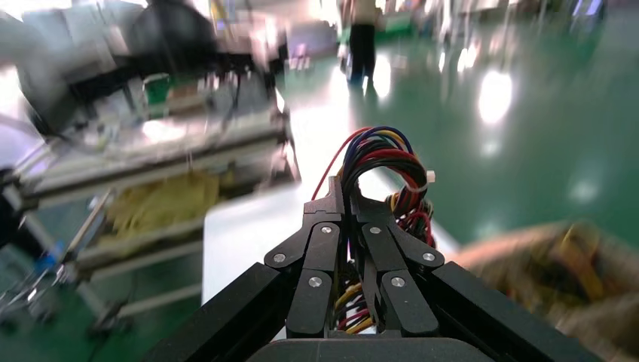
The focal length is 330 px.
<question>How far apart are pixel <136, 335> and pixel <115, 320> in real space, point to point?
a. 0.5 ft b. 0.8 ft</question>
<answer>a. 0.5 ft</answer>
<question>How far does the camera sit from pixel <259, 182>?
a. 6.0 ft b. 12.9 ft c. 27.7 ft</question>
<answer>a. 6.0 ft</answer>
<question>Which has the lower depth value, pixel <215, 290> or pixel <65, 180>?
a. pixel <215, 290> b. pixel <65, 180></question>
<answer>a. pixel <215, 290></answer>
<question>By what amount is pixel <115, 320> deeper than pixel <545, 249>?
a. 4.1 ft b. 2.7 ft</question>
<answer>a. 4.1 ft</answer>
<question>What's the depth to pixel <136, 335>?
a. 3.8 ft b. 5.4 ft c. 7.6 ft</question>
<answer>b. 5.4 ft</answer>
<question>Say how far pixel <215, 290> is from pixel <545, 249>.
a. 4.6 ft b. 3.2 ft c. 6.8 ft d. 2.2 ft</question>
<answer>d. 2.2 ft</answer>
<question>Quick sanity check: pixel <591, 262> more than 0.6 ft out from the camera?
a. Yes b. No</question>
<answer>a. Yes</answer>
